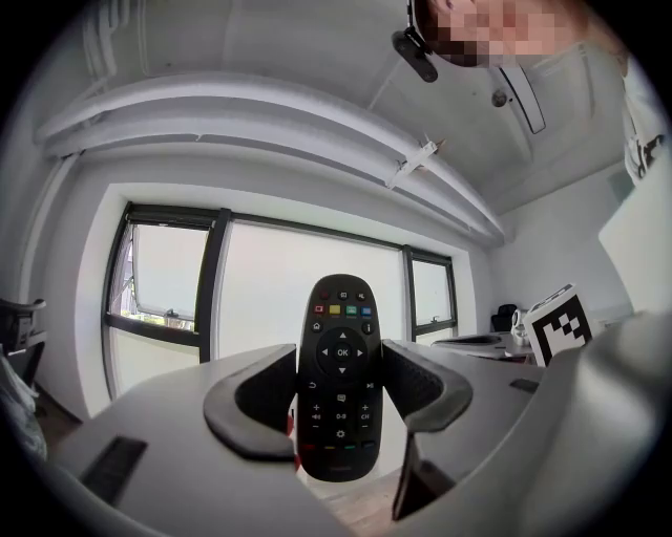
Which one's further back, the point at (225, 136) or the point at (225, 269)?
The point at (225, 269)

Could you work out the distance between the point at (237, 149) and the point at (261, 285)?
912 mm

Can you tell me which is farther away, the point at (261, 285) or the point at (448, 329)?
The point at (448, 329)

